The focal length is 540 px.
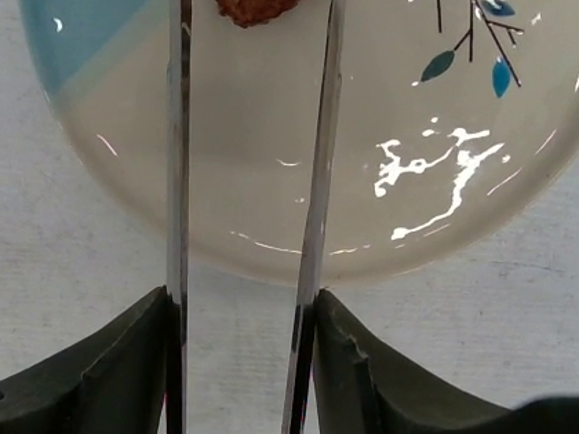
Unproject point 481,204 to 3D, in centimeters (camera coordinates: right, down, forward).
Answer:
(7.5, -0.5, 21.4)

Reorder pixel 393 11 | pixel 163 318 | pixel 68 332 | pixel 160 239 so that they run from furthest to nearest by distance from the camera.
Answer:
pixel 68 332
pixel 160 239
pixel 393 11
pixel 163 318

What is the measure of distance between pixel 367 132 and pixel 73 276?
14.7cm

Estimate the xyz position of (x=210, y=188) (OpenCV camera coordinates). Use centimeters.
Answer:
(-3.2, -1.2, 21.7)

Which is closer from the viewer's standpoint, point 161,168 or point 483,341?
point 161,168

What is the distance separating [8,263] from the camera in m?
0.244

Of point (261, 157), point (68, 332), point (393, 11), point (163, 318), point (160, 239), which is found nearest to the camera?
point (163, 318)

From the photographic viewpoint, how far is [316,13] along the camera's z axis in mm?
189

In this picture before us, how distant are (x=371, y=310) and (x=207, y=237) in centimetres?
8.2

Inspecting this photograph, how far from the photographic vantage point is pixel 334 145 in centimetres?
20.7

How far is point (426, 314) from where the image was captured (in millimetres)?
245

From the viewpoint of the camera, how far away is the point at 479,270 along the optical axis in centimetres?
23.5

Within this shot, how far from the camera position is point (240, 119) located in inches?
8.10

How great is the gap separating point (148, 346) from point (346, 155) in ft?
0.402

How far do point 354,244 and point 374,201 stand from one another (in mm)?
20

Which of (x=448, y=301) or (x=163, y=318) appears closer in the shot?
(x=163, y=318)

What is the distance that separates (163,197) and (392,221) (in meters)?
0.093

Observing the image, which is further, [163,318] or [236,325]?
[236,325]

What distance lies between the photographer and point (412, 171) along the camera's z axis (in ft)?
0.691

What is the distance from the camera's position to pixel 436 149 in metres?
0.207

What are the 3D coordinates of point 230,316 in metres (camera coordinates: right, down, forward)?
(-0.028, 0.046, 0.250)

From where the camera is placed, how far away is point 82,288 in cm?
24.8

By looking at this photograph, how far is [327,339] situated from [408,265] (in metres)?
0.124
